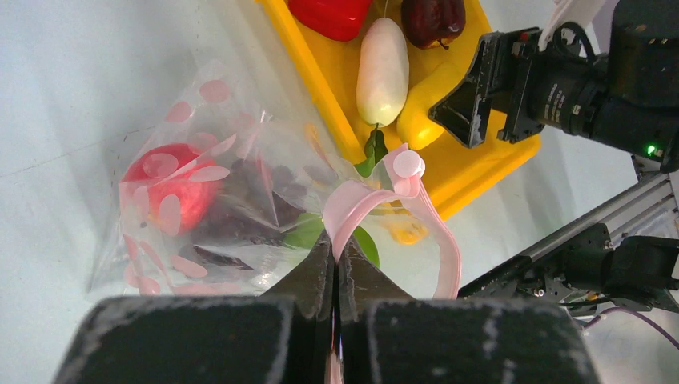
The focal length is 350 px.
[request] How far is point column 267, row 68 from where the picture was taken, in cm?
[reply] 38.3
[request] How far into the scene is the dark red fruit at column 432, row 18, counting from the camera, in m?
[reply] 0.390
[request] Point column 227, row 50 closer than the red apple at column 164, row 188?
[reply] no
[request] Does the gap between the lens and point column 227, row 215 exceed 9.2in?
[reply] yes
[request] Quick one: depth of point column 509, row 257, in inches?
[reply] 19.5
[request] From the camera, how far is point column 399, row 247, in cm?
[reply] 43.1
